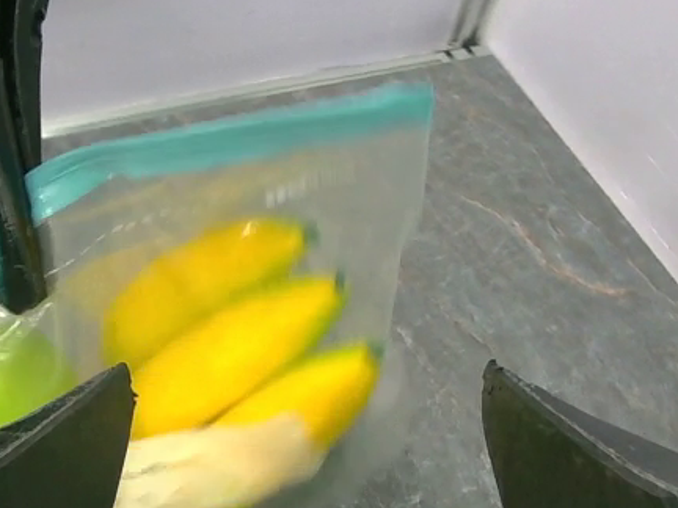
Prompt: Estimate the real-world distance between the point at 347,450 and the point at 198,212. In mm, please. No need to be exact.
Response: It comes to 310mm.

Prompt: Tell me the distance from the viewpoint to the point at 394,339. In mm, please. No need to be exact.
Response: I'd estimate 517mm.

Prompt: Estimate the depth separation of the point at 677,72 relative to the point at 465,461. In mm, please. No need to be exact.
Response: Looks like 113mm.

Prompt: Along the viewing direction, how far away is the point at 347,450? In mm, please. No need to be exact.
Response: About 454mm.

Prompt: Now determine: the point at 198,212 or the point at 625,381, which is farther from the camera?
Response: The point at 625,381 is deeper.

Prompt: How far is the point at 653,427 from me, looking through this camera? In mm, please. No need to be exact.
Response: Its depth is about 500mm.

